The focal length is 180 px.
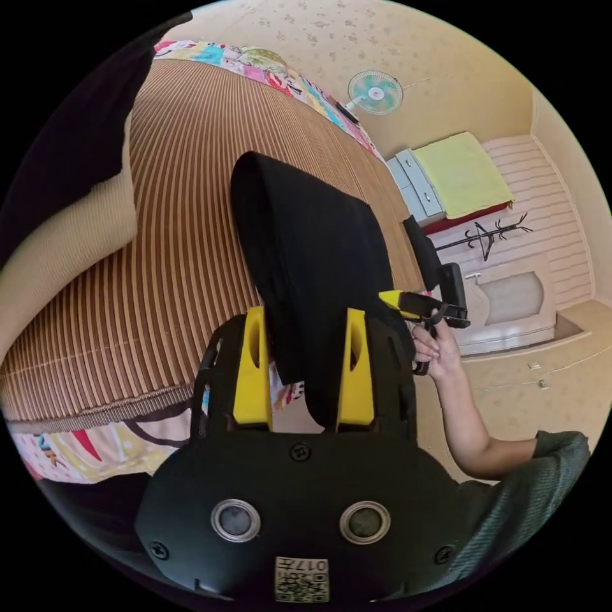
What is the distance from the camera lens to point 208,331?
0.147m

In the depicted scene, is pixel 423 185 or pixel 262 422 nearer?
pixel 262 422

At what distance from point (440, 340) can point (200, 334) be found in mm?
337

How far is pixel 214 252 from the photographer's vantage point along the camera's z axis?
0.542 feet

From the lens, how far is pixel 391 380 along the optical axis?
74 mm

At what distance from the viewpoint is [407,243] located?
705 mm

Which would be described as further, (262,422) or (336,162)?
(336,162)

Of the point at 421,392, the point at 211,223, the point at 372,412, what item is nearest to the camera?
the point at 372,412

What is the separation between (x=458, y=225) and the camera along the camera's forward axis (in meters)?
1.523

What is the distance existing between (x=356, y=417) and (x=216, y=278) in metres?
0.165

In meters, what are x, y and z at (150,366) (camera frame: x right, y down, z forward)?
(-0.123, 0.043, 0.105)

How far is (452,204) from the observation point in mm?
1317

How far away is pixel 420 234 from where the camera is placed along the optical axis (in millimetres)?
762

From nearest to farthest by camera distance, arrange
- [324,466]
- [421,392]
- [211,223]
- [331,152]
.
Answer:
[324,466] → [211,223] → [331,152] → [421,392]

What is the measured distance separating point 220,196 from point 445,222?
2.333 metres

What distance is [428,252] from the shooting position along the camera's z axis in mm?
776

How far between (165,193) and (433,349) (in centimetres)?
42.8

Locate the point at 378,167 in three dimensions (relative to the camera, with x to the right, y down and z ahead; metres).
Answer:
(0.396, -0.808, 0.762)

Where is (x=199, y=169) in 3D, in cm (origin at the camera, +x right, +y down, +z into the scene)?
(-13.7, -18.1, 16.0)

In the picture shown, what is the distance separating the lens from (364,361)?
83mm

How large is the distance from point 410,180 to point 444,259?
105.6cm

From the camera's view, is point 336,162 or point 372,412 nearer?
point 372,412

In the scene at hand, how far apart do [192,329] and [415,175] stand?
92.68 inches
